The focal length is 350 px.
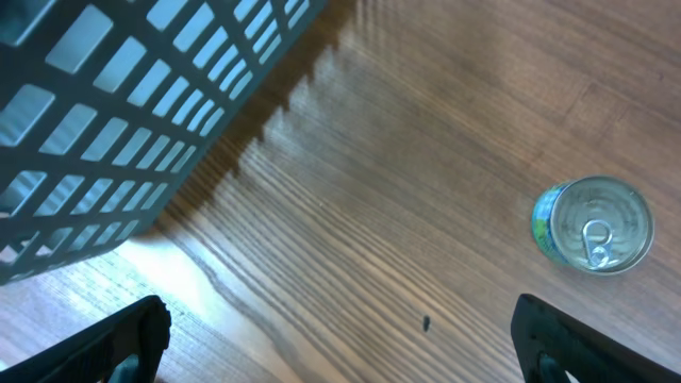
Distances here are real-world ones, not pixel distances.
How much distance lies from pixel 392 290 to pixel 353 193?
9.1cm

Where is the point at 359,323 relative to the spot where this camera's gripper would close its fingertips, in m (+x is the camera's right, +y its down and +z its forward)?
(0.017, 0.080, 0.202)

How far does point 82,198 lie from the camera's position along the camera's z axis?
188 millimetres

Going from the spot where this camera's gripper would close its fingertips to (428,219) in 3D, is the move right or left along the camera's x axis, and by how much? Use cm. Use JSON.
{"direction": "right", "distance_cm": 7.7}

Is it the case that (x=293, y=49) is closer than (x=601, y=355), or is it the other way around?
(x=601, y=355)

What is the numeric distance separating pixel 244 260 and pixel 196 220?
0.057 metres

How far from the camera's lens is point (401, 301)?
297mm

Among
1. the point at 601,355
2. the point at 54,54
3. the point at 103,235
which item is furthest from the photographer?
the point at 103,235

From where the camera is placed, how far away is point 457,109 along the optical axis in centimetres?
30.7

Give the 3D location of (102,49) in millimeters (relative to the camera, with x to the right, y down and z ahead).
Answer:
(-95, -57, 136)

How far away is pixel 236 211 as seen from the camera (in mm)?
312

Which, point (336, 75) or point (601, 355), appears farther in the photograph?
point (336, 75)

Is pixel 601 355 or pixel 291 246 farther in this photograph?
pixel 291 246

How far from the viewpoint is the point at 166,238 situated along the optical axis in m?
0.314

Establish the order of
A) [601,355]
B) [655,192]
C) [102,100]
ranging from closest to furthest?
[601,355] < [102,100] < [655,192]

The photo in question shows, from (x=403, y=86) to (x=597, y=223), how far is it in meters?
0.191

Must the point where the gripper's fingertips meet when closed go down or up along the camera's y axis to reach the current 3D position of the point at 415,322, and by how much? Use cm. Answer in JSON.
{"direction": "down", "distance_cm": 7.8}

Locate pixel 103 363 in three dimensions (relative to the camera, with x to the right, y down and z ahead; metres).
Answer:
(-0.050, 0.036, 0.071)

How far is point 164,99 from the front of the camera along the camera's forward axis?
190 millimetres

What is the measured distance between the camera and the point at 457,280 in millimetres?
295

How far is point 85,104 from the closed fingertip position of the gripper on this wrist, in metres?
0.140

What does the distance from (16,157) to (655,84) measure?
443mm

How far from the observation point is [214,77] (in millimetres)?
220

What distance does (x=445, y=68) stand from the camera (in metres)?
0.311

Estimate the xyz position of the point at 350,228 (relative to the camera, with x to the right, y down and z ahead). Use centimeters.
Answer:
(0.8, 3.1, 30.4)

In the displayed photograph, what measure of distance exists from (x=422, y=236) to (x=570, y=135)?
0.157 meters

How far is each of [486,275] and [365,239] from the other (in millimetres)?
108
